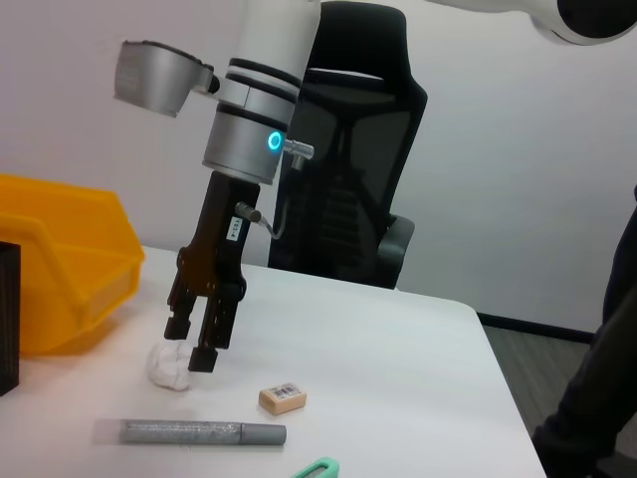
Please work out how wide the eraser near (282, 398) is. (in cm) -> 2.1
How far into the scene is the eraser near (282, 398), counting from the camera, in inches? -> 18.3
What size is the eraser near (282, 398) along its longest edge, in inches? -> 1.4
